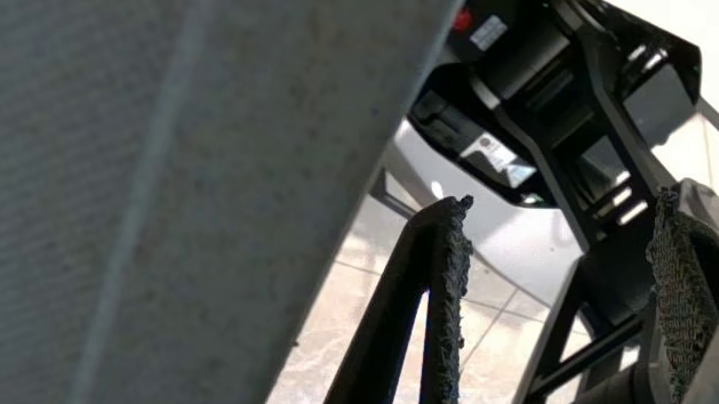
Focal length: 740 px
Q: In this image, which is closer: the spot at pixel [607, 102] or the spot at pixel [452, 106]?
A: The spot at pixel [607, 102] is closer.
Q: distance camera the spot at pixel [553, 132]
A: Close to 0.748 m.
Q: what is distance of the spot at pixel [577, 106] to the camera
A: Depth: 0.709 m.
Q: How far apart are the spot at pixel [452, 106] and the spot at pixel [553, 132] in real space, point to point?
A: Looks like 0.109 m.
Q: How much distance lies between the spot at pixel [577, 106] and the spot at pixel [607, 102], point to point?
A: 0.054 m
